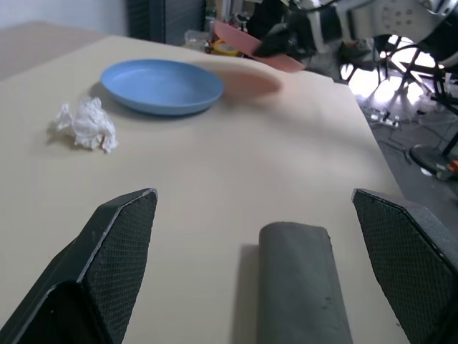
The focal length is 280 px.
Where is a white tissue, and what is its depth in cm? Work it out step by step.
Pixel: (91, 127)
Endpoints: (64, 133), (111, 122)
Size in the image = √((111 − 64)² + (133 − 122)²) = 48 px
True size ≈ 5.5 cm
Depth = focal length × true size / size in the image = 280 × 5.5 / 48 = 32.1 cm
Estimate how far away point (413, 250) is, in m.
0.07
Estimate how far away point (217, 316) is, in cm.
19.6
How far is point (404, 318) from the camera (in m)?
0.07
